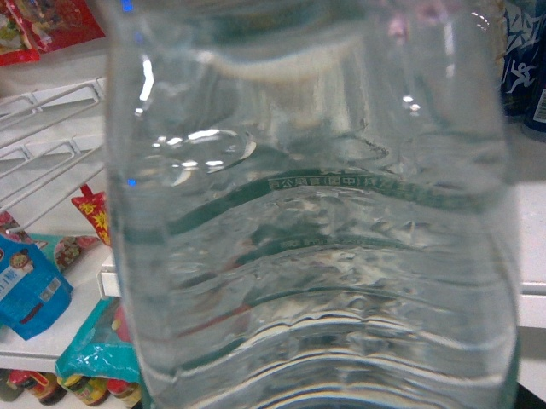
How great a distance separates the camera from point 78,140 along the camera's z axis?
2.229 ft

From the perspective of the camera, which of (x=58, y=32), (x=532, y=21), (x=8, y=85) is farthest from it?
(x=8, y=85)

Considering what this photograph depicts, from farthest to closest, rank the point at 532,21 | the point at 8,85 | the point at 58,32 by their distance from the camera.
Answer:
1. the point at 8,85
2. the point at 58,32
3. the point at 532,21

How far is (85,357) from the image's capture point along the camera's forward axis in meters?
0.544

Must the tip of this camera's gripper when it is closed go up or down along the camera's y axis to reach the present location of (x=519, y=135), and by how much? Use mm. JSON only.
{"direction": "up", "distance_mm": 121}

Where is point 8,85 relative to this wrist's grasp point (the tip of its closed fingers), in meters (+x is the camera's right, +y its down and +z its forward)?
(-0.537, -0.272, 0.553)

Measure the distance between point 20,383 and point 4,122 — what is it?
0.621 meters

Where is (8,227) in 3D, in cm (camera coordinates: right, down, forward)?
(-49.4, 2.5, 61.4)

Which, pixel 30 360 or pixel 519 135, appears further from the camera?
pixel 30 360

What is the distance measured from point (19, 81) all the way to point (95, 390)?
27.88 inches

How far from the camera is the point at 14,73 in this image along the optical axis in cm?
63.8

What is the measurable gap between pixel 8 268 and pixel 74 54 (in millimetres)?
404

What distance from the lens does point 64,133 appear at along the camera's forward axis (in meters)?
0.698

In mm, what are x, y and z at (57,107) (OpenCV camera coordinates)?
(-439, -209, 665)

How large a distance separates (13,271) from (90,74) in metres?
0.385

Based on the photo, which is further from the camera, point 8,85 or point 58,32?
point 8,85

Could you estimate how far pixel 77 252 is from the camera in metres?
0.808

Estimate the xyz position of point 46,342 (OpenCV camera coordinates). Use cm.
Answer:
(-43.1, 24.0, 62.3)

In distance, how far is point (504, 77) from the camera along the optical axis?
418 mm

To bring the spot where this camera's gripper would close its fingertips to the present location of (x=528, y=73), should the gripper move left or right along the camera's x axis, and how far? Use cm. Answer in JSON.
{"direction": "right", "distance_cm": 29.3}

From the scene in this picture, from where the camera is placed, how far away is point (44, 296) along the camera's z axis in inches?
25.73

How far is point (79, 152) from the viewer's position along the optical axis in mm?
695

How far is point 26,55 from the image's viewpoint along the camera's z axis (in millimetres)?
533

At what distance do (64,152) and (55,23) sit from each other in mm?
308

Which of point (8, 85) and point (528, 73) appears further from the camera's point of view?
point (8, 85)

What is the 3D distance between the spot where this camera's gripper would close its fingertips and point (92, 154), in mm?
765

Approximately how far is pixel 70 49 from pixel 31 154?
0.271 metres
